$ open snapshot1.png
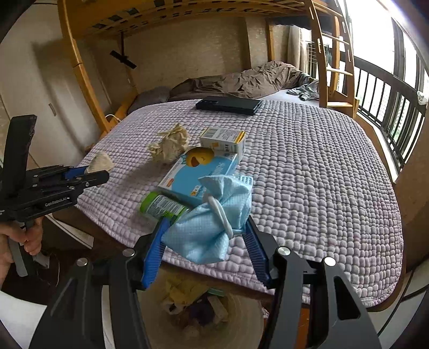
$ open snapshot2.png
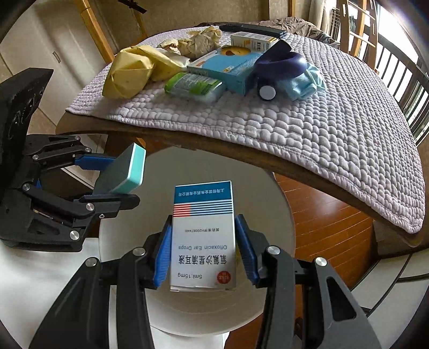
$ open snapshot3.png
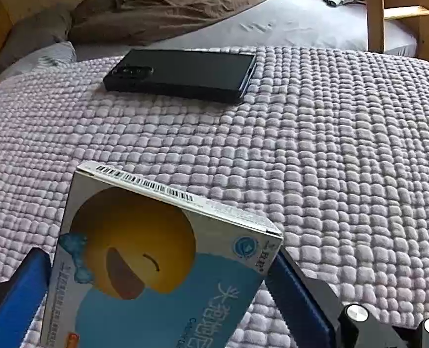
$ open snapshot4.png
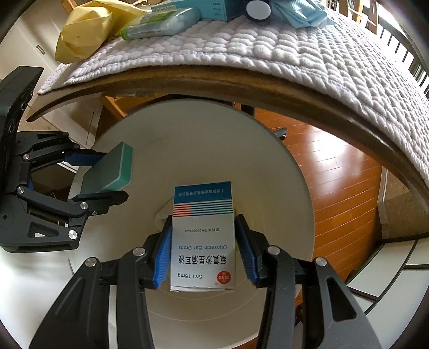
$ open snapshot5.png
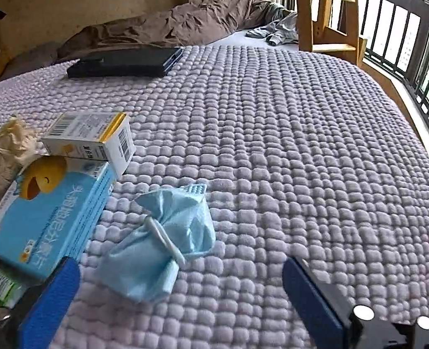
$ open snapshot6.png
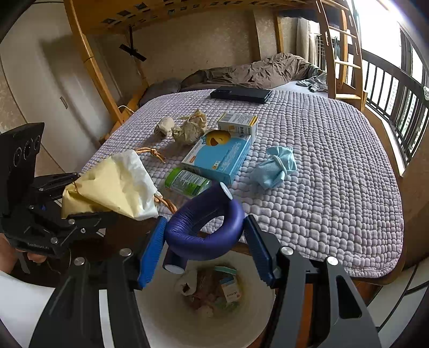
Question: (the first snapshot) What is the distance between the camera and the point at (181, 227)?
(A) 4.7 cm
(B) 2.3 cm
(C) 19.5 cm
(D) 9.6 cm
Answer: (D)

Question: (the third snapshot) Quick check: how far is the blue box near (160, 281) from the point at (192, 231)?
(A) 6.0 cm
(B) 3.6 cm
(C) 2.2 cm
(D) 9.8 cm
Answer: (C)

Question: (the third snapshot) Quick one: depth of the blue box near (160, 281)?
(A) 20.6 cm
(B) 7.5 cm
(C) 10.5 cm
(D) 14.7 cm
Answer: (C)

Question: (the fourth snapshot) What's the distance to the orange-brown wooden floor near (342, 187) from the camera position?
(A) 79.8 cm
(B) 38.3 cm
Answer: (A)

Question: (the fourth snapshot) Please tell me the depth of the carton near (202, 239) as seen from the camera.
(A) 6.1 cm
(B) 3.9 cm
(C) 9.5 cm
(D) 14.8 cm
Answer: (C)

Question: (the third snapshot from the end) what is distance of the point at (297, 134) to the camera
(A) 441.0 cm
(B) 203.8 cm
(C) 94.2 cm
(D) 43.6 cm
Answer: (C)

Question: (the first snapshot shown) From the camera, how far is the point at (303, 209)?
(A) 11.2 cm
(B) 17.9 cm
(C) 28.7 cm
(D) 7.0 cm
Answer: (B)

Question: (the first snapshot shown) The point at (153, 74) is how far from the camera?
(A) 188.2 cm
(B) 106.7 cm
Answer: (A)

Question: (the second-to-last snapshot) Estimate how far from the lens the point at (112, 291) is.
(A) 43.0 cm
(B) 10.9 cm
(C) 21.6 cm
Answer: (B)

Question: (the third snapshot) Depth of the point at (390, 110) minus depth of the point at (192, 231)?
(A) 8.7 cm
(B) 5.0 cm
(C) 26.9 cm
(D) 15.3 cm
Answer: (D)

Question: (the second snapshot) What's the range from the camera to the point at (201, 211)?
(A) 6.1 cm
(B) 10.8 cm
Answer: (B)

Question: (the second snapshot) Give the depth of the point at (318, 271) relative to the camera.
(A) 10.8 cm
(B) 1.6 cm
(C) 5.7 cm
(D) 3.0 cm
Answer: (C)

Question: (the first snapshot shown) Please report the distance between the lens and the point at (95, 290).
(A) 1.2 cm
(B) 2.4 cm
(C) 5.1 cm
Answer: (C)

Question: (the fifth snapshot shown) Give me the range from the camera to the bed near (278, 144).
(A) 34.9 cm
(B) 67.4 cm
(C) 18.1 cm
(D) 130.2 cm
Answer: (C)

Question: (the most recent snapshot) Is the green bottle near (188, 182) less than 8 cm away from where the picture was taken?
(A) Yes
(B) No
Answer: (B)

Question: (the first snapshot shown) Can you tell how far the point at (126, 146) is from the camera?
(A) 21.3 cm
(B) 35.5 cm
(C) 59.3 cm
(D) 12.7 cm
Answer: (B)

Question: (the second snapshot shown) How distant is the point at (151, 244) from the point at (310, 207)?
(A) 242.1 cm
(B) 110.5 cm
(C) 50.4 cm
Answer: (B)

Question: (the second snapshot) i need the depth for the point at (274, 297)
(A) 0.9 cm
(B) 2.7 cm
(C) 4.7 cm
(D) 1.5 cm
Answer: (C)

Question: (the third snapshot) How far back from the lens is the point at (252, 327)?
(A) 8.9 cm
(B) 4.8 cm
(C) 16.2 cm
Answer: (C)

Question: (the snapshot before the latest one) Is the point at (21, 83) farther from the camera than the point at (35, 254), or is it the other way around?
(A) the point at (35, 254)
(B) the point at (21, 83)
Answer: (B)

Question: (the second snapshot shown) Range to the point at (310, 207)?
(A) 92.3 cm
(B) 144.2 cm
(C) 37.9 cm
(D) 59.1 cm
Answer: (A)

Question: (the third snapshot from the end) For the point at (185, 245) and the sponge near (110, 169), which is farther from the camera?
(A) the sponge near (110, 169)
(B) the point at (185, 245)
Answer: (A)

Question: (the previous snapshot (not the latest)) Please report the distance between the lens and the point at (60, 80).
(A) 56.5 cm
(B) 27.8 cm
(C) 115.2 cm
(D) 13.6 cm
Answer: (B)

